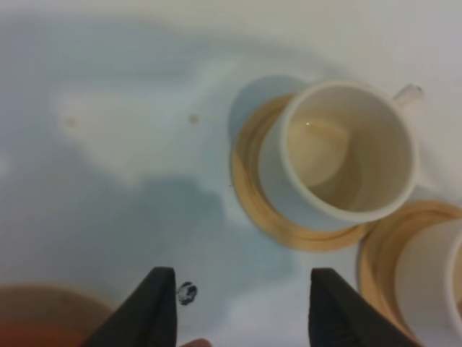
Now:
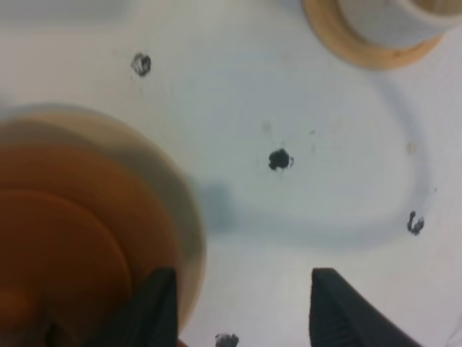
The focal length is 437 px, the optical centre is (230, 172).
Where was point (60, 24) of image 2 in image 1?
[126, 234]
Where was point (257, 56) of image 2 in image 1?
[302, 316]
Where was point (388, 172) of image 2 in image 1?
out of view
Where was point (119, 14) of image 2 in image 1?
[183, 238]
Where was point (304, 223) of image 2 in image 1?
out of view
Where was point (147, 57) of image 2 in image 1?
[195, 286]
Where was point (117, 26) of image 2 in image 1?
[177, 249]
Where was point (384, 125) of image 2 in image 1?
out of view
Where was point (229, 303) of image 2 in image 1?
out of view
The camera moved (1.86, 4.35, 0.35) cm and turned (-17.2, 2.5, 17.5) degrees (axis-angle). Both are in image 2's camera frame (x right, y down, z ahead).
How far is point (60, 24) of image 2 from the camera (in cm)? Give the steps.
In image 1: (126, 234)
Lens distortion: small
Corrected for the turn = (126, 234) rotated by (17.2, -2.5, -17.5) degrees = (110, 135)
Parallax in y = 135 − 24 = 111 px
Pixels from centre = 135 − 172 = -37 px
Depth = (focal length × move down − pixels from centre × move ahead) ÷ parallax = (437 × 4.35 − (-37) × 0.35) ÷ 111 = (1900.95 − (-12.95)) ÷ 111 = 1913.9 ÷ 111 = 17.2 cm
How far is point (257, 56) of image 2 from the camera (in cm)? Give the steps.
In image 1: (302, 316)
Lens distortion: small
Corrected for the turn = (302, 316) rotated by (17.2, -2.5, -17.5) degrees = (299, 158)
Parallax in y = 158 − 56 = 102 px
Pixels from centre = 158 − 172 = -14 px
Depth = (focal length × move down − pixels from centre × move ahead) ÷ parallax = (437 × 4.35 − (-14) × 0.35) ÷ 102 = (1900.95 − (-4.9)) ÷ 102 = 1905.85 ÷ 102 = 18.7 cm
